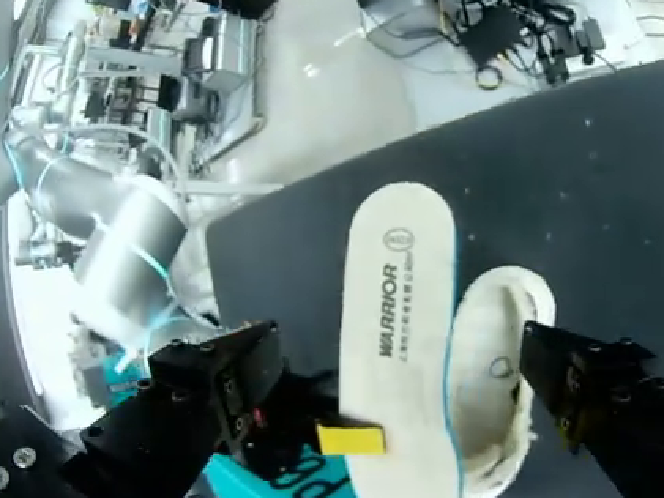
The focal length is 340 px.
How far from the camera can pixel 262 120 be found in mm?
1735

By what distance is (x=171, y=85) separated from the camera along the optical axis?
191.6cm

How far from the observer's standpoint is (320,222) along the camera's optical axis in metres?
0.416

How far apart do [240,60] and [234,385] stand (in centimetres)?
195.9

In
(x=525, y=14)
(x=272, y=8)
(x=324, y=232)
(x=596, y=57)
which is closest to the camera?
(x=324, y=232)

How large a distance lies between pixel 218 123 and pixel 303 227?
6.110ft

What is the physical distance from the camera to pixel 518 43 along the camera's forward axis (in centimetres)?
71.4

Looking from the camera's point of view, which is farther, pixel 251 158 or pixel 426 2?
pixel 251 158

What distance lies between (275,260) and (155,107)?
9.576ft

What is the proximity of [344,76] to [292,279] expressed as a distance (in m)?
1.132

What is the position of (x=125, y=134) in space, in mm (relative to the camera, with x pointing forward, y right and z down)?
(2922, -2274, -1101)

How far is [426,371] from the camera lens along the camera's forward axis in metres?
0.159

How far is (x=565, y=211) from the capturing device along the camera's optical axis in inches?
8.54

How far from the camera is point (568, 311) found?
0.222 metres

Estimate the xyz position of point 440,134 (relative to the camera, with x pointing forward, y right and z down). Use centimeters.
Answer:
(28.9, 10.1, -10.7)

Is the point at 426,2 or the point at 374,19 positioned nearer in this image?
the point at 426,2

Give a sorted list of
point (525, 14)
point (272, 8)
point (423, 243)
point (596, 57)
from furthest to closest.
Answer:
point (272, 8) → point (525, 14) → point (596, 57) → point (423, 243)

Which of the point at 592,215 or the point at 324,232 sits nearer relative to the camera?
the point at 592,215

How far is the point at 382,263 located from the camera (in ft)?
0.586

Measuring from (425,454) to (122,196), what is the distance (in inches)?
13.80

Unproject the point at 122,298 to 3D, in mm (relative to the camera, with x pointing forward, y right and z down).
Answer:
(289, -216, 55)

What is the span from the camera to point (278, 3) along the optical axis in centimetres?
162.5

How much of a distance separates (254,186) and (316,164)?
34.5cm
